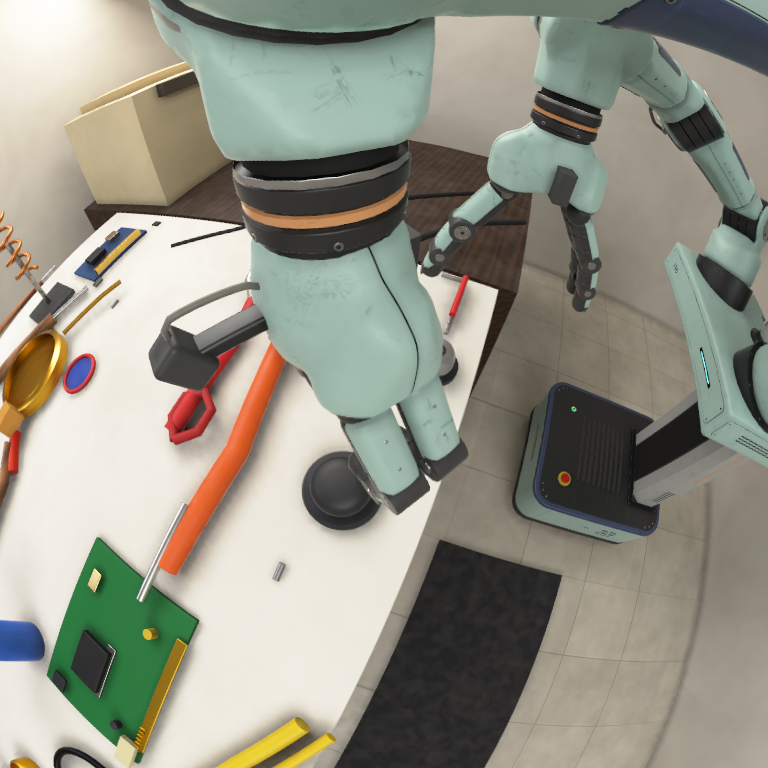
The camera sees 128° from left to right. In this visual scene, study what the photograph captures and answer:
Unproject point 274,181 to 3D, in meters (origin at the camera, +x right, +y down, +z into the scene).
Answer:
(-0.029, -0.054, 0.078)

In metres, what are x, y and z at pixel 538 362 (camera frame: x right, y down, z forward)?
(0.733, -0.102, 1.523)

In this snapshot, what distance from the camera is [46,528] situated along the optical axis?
1.189 feet

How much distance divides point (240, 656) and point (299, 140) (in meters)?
0.51

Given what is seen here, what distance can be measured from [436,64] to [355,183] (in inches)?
71.25

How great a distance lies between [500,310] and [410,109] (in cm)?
79.0

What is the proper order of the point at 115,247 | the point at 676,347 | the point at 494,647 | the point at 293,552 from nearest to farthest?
the point at 293,552 < the point at 115,247 < the point at 494,647 < the point at 676,347

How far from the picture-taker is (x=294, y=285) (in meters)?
0.11

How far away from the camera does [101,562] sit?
0.35 m

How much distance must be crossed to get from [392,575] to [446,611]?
0.80 metres

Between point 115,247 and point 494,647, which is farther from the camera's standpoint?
point 494,647

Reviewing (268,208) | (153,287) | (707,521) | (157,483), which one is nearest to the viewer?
(268,208)

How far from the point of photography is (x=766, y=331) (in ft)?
1.29

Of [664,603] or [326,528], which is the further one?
[664,603]

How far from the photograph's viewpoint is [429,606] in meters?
0.98

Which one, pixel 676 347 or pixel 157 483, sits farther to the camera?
pixel 676 347

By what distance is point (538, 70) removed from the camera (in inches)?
6.71

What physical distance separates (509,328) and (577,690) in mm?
1658

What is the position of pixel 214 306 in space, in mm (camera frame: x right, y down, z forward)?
(-337, -154, 618)

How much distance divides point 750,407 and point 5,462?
4.529 ft

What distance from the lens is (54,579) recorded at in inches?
12.61

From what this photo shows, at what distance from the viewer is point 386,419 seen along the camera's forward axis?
0.511 feet

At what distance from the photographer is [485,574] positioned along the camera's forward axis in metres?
1.03
